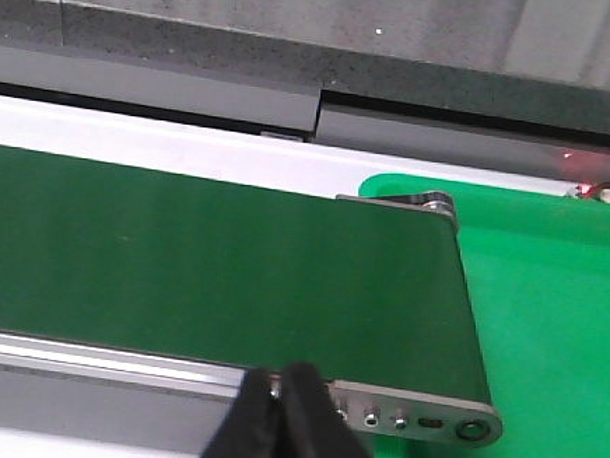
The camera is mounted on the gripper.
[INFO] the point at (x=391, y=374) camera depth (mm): 327
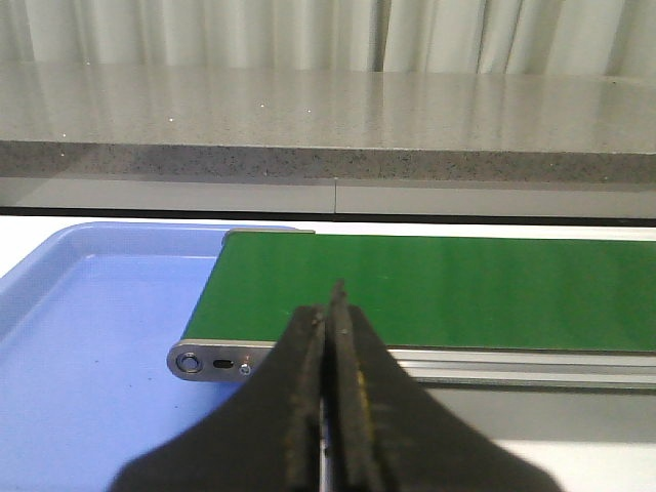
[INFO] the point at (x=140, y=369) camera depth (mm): 376
